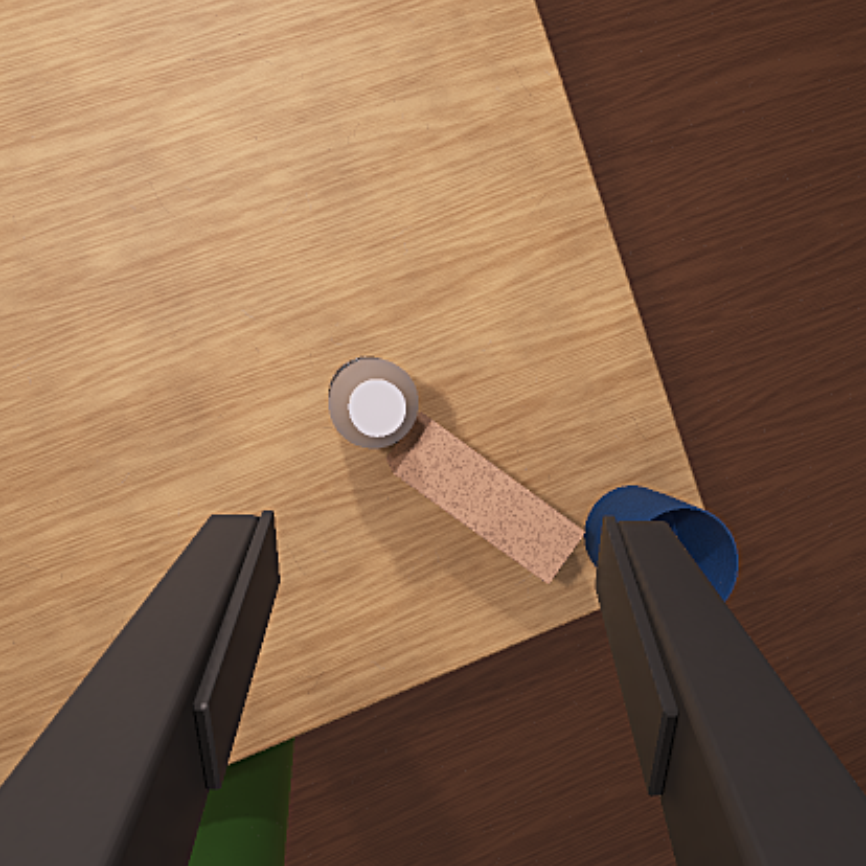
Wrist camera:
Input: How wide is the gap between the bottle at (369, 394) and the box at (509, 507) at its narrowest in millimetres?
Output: 10
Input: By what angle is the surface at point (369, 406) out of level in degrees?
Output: 0
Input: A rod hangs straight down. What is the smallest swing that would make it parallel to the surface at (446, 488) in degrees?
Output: 90
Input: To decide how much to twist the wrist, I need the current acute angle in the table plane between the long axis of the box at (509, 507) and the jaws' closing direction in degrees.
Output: 36
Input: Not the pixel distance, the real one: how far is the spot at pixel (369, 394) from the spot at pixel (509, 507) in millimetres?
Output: 123
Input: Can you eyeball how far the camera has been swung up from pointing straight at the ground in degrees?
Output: 10
